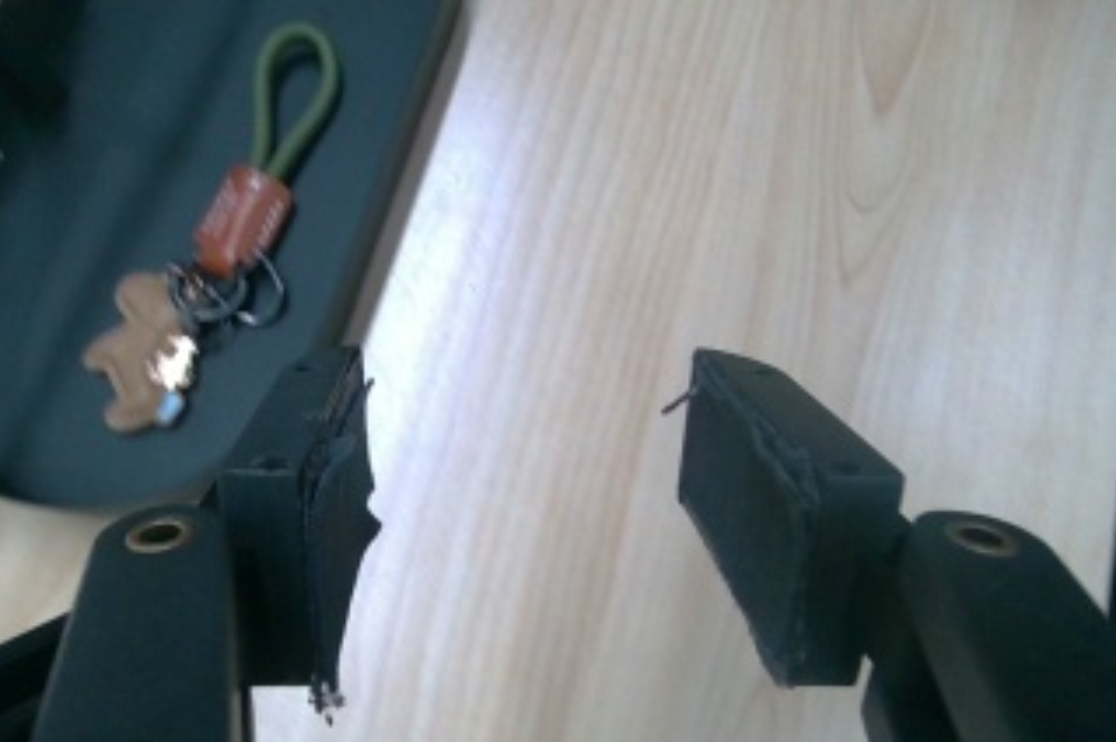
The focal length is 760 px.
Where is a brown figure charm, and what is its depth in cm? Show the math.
Position in the image: (138, 351)
Edges: (94, 369), (183, 336)
Size in the image = sqrt((183 - 94)**2 + (369 - 336)**2) = 95 px
True size ~ 3.3 cm
Distance = focal length * true size / size in the image = 760 * 3.3 / 95 = 26.4 cm
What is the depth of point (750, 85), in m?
0.288
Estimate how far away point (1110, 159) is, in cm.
27.8
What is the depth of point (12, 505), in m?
0.258
